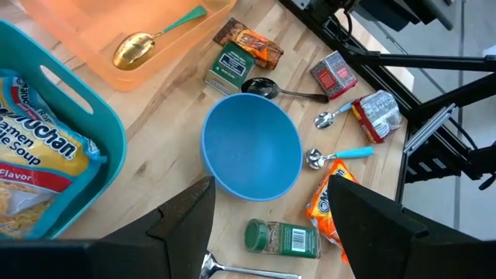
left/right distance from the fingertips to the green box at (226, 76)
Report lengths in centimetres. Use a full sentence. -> The lateral move that lines the hand up with the green box at (226, 76) is 4.8 cm left.
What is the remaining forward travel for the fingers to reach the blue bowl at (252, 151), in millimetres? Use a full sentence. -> The remaining forward travel before the fingers are even with the blue bowl at (252, 151) is 274 mm.
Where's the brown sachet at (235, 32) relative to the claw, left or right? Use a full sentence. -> With respect to the fingers, the brown sachet at (235, 32) is located on the left.
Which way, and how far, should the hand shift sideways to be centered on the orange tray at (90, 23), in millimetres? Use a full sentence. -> The lateral move that lines the hand up with the orange tray at (90, 23) is 240 mm left.
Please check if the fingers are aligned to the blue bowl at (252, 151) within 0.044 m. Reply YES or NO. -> NO
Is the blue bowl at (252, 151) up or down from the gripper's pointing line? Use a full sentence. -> To aim directly at the blue bowl at (252, 151), the end effector must shift, in its own frame, down.
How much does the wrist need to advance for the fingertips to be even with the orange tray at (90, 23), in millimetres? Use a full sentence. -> Only counting the approach direction, the orange tray at (90, 23) is forward of the fingertip plane by 295 mm.
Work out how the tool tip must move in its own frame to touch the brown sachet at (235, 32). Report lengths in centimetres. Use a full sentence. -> The fingertips will meet the brown sachet at (235, 32) after a gripper-frame move of 4.0 cm left, 8.9 cm up and 42.1 cm forward.
